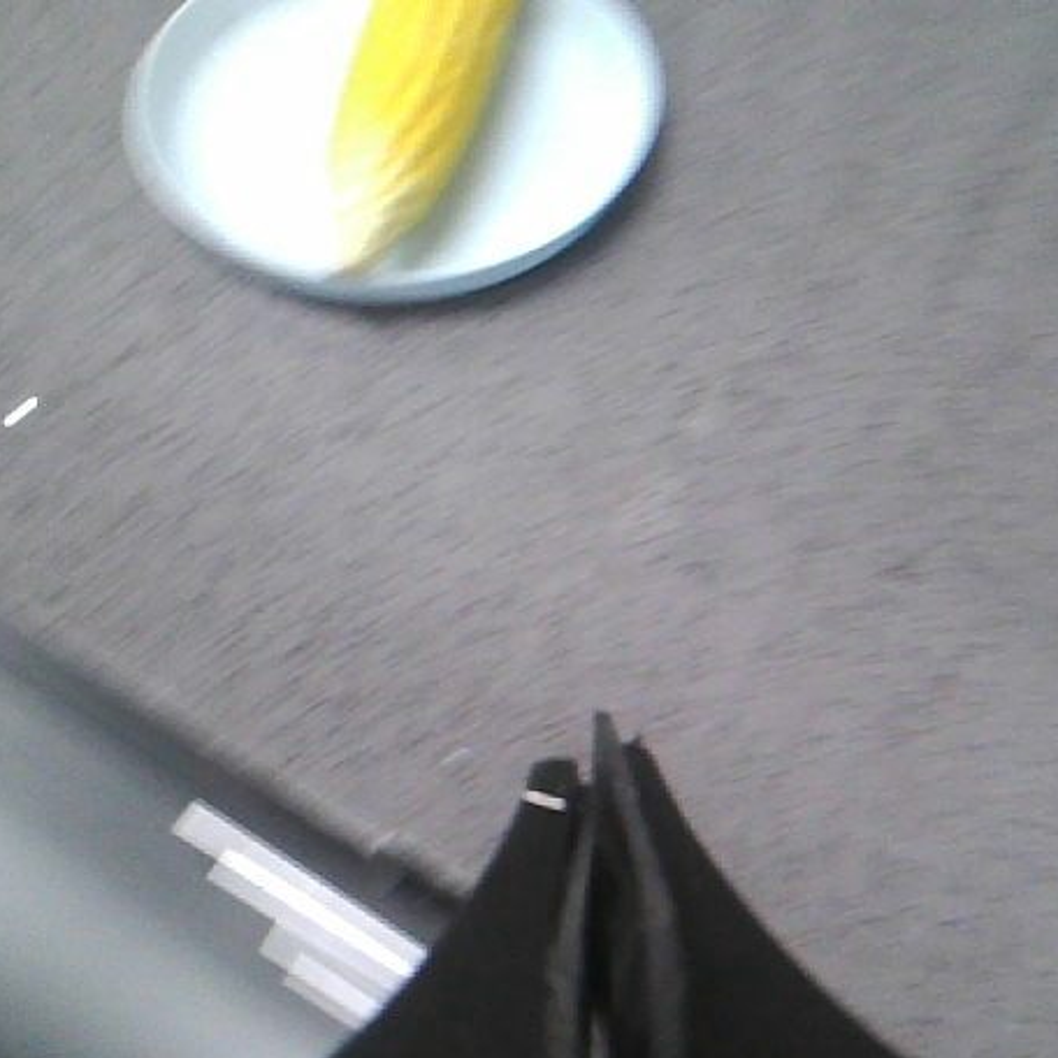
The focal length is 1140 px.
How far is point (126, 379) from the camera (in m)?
0.364
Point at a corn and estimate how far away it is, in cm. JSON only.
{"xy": [428, 59], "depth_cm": 38.0}
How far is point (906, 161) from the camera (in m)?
0.442
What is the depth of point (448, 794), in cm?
30.2
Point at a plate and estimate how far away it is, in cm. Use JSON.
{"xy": [237, 82], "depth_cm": 43.2}
